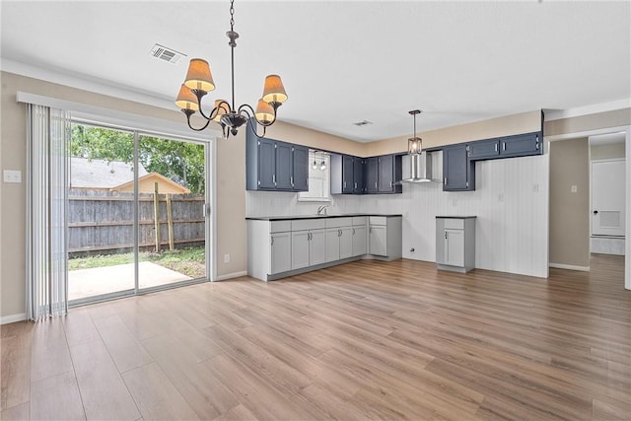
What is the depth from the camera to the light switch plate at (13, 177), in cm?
295.9
